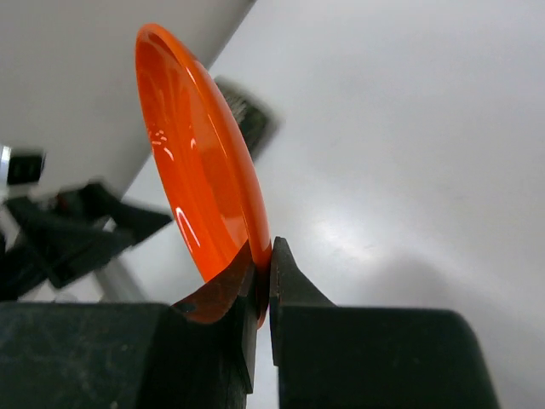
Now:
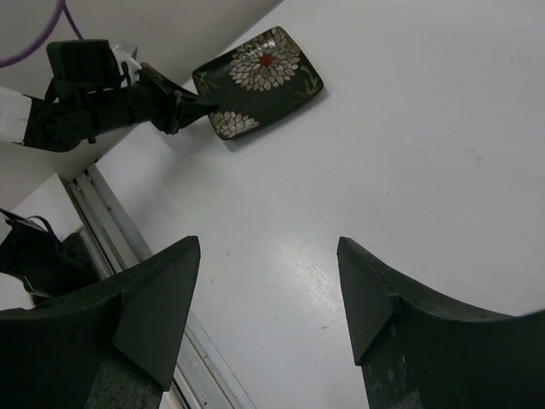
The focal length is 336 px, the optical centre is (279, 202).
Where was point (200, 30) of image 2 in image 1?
hidden
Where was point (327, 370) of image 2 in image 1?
out of view
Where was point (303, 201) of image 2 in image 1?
hidden
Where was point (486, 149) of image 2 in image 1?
[468, 184]
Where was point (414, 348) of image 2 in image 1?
on the gripper
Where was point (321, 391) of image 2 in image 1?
out of view
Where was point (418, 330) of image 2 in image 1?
on the gripper
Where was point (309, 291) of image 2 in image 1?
hidden
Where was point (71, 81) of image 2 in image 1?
moved
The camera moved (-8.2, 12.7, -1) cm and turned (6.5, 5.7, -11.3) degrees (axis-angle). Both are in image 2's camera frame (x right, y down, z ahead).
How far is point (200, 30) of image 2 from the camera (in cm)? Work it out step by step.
Match in image 1: hidden, so can't triangulate
Depth by eye ≈ 71.2 cm
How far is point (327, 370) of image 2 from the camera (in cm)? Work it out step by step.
Match in image 1: out of view, so can't triangulate
Depth by eye ≈ 34.2 cm
